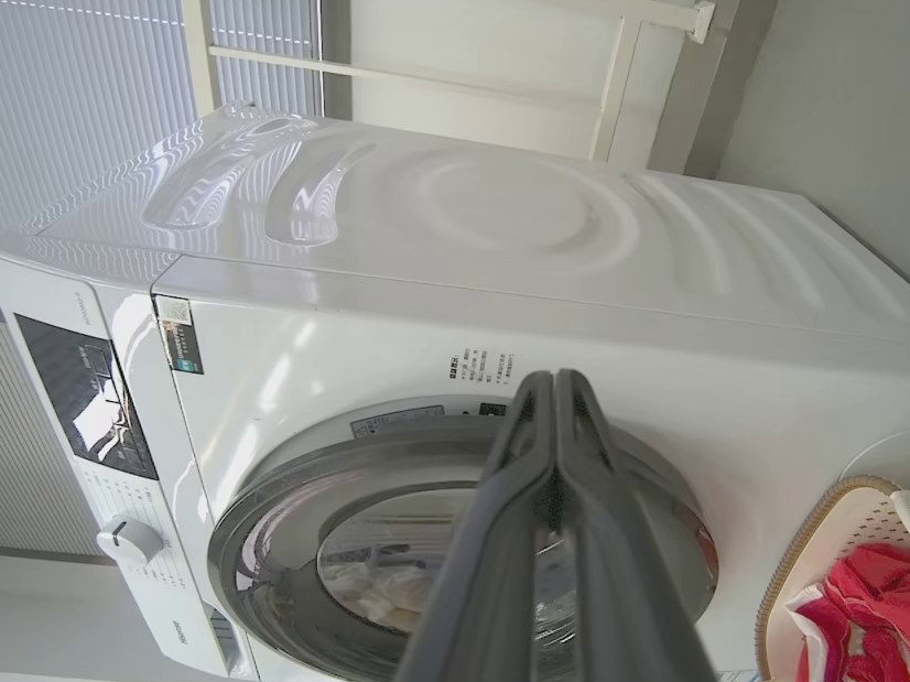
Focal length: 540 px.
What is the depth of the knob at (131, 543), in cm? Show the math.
Actual size ≈ 5.5 cm
Edges: (109, 521), (148, 560)
Apparent size = √((148 − 109)² + (560 − 521)²) = 55 px
Depth = focal length × actual size ÷ apparent size = 540 × 5.5 ÷ 55 = 54.0 cm
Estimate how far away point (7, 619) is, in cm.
216.9
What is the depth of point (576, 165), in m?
0.78
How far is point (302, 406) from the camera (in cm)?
44.8
